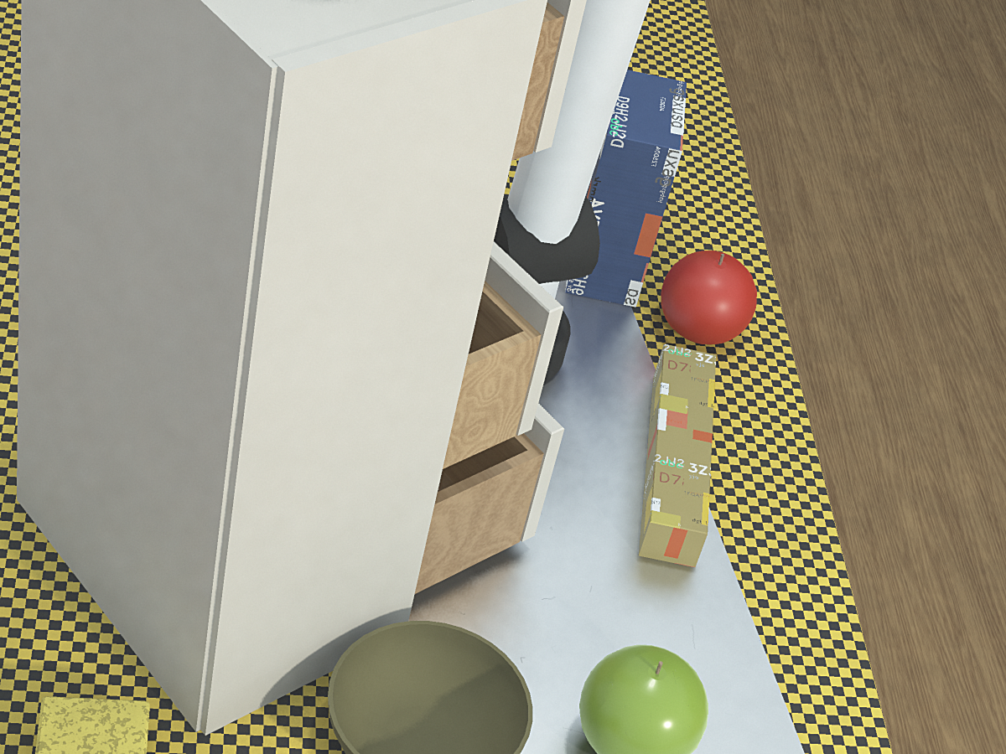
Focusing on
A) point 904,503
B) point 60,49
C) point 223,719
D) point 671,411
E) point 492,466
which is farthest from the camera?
point 904,503

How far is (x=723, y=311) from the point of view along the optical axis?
1.572 meters

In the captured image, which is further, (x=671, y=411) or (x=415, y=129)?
(x=671, y=411)

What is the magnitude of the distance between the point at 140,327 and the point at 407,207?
0.613ft

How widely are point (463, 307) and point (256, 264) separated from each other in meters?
0.173

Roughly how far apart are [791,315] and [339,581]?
1.831 metres

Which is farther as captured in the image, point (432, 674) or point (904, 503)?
point (904, 503)

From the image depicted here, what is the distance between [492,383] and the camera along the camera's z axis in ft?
4.073

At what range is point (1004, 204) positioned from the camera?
328.5 cm

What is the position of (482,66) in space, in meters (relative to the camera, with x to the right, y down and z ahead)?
(-0.010, -0.158, 0.997)

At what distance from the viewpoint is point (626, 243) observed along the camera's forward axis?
1594mm

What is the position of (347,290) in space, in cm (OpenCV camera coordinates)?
(-8.3, -4.6, 104.5)

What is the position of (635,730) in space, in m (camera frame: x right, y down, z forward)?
(0.084, 0.225, 1.242)

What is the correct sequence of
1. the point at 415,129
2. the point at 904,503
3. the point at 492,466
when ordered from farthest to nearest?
the point at 904,503, the point at 492,466, the point at 415,129

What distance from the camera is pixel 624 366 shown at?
1.583 meters

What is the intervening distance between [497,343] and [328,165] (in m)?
0.286

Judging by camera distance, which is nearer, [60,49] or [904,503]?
[60,49]

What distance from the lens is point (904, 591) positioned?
2595 mm

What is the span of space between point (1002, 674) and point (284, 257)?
175.9 centimetres

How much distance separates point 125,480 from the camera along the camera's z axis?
1206 millimetres

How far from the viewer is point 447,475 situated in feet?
4.723

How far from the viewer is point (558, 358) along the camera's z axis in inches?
60.63

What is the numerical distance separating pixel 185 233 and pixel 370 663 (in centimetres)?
38.0
